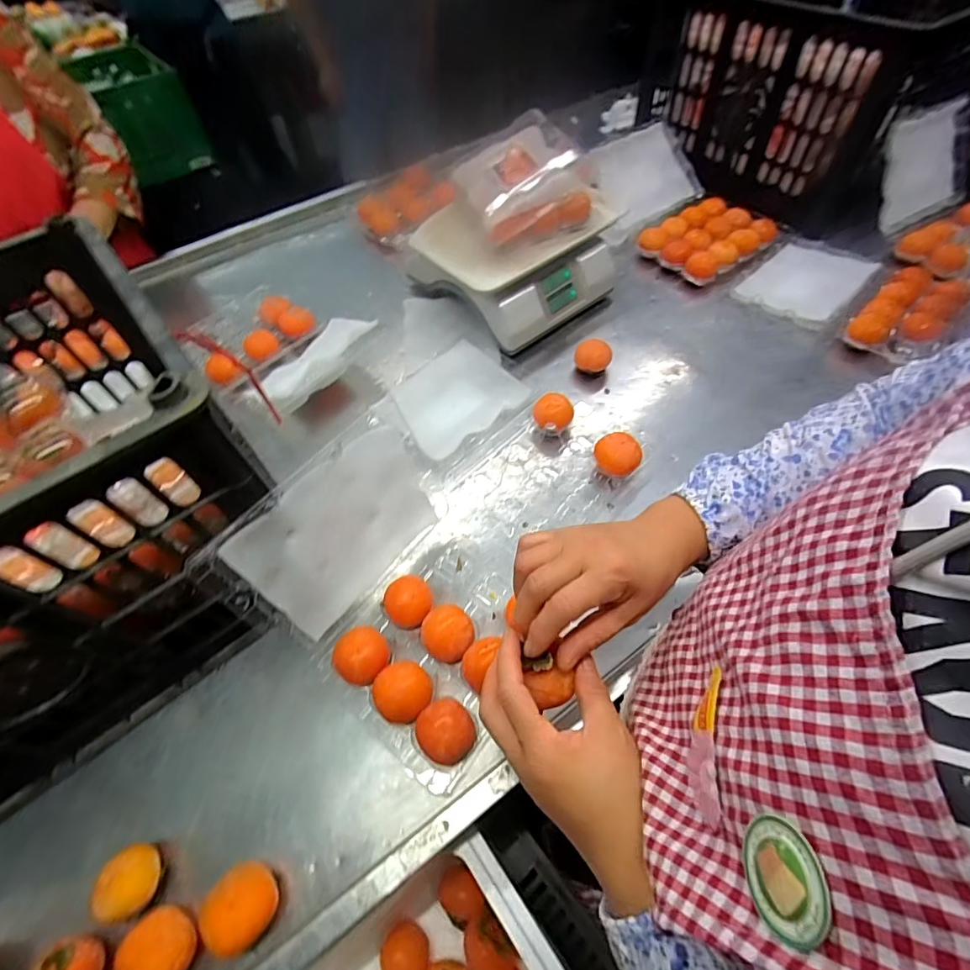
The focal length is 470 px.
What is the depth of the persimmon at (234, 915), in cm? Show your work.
Endpoints: (275, 872), (206, 951)
True span: about 8.3 cm
Span in the image = sqrt((275 - 206)^2 + (951 - 872)^2) = 105 px
Distance = focal length * true span / span in the image = 470 * 8.3 / 105 = 37.2 cm
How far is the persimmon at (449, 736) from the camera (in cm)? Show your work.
Endpoints: (423, 710), (468, 755)
True span: about 5.9 cm
Span in the image = sqrt((468 - 423)^2 + (755 - 710)^2) = 64 px
Distance = focal length * true span / span in the image = 470 * 5.9 / 64 = 43.3 cm
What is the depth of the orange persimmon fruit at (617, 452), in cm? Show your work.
Endpoints: (593, 455), (643, 455)
True span: about 6.3 cm
Span in the image = 643 - 593 = 50 px
Distance = focal length * true span / span in the image = 470 * 6.3 / 50 = 59.2 cm
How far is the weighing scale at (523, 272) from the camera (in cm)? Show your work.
Endpoints: (406, 271), (615, 271)
True span: about 34.4 cm
Span in the image = 615 - 406 = 209 px
Distance = focal length * true span / span in the image = 470 * 34.4 / 209 = 77.4 cm
